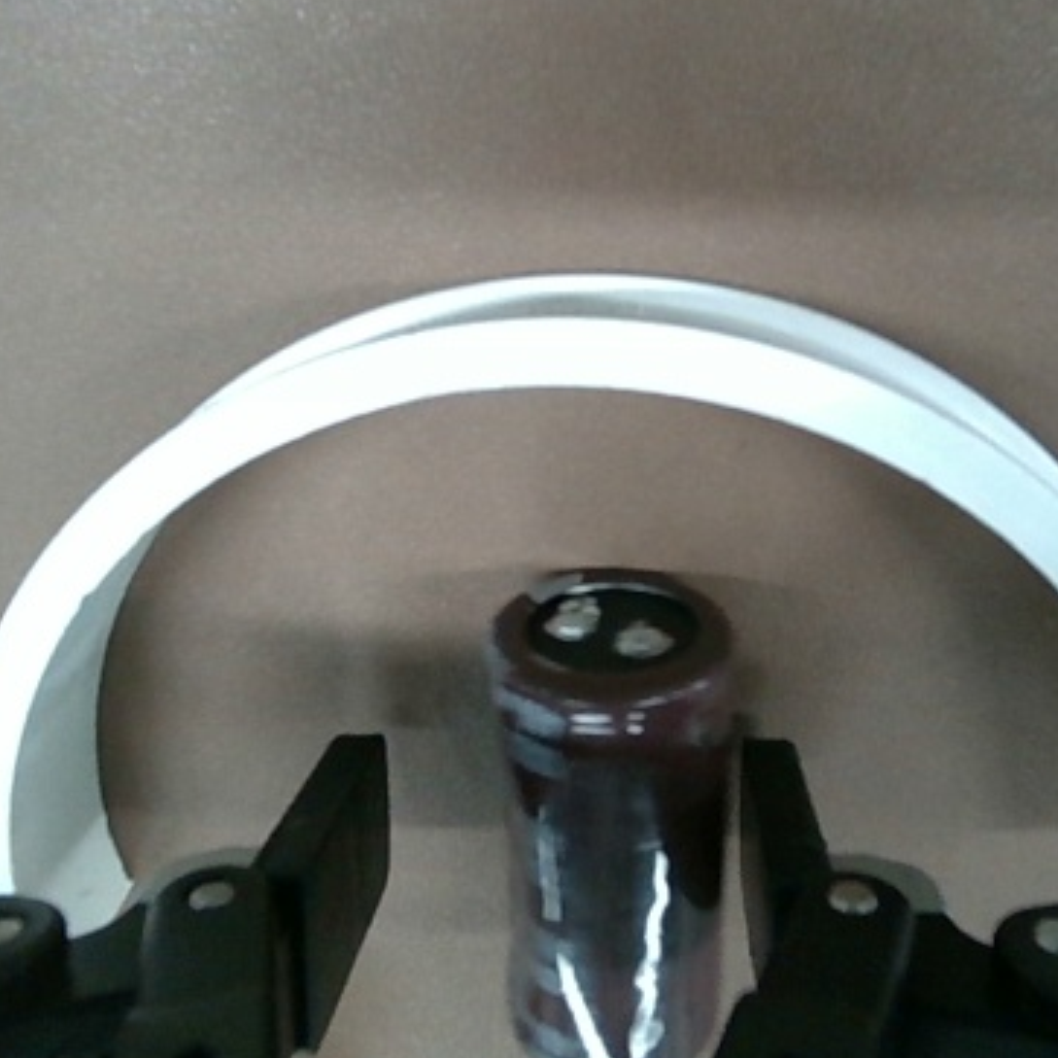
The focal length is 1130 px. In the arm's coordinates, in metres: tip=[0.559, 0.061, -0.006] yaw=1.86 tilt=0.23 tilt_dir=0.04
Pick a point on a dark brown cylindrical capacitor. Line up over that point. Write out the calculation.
Dark brown cylindrical capacitor: at (616, 835)
Spot straight below the gripper: (559, 835)
Error right in the image ≈ 0.010 m
Error up in the image ≈ 0.020 m
Image right, in the arm's axes = (cos(yaw), sin(yaw)) = (cos(1.86), sin(1.86)) = (-0.285, 0.958)
Image up, in the arm's axes = (-sin(yaw), cos(yaw)) = (-0.958, -0.285)
Move = error right * image right + error up * image up = 0.010 * (-0.285, 0.958) + 0.020 * (-0.958, -0.285) = (-0.022, 0.004) m
Goal = tip + move = (0.559, 0.061) + (-0.022, 0.004) = (0.537, 0.065) m
Distance to move = sqrt((-0.022)^2 + 0.004^2) = 0.022 m
Lined up already (within 0.02 m)? 0.022 >= 0.02, so no
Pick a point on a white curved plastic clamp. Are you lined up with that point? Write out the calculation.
White curved plastic clamp: at (563, 339)
Spot straight below the gripper: (559, 835)
Error right in the image ≈ 0.005 m
Error up in the image ≈ 0.081 m
Image right, in the arm's axes = (cos(yaw), sin(yaw)) = (cos(1.86), sin(1.86)) = (-0.285, 0.958)
Image up, in the arm's axes = (-sin(yaw), cos(yaw)) = (-0.958, -0.285)
Move = error right * image right + error up * image up = 0.005 * (-0.285, 0.958) + 0.081 * (-0.958, -0.285) = (-0.079, -0.018) m
Goal = tip + move = (0.559, 0.061) + (-0.079, -0.018) = (0.480, 0.043) m
Distance to move = sqrt((-0.079)^2 + (-0.018)^2) = 0.081 m
Lined up (within 0.02 m)? 0.081 >= 0.02, so no
